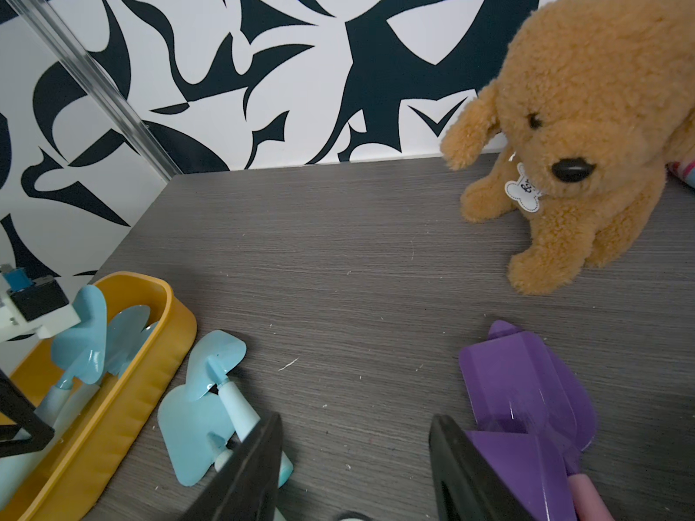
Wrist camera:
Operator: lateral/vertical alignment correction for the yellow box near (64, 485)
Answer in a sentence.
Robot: The planar move that aligns the end effector with the yellow box is 10.0 inches left and 7.3 inches down.
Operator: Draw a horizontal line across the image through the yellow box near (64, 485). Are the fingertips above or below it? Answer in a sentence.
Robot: The fingertips appear above the yellow box near (64, 485) in the image.
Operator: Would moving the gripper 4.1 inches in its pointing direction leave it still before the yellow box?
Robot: no
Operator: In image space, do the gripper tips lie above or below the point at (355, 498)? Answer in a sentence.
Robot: In the image, the gripper tips are above the point at (355, 498).
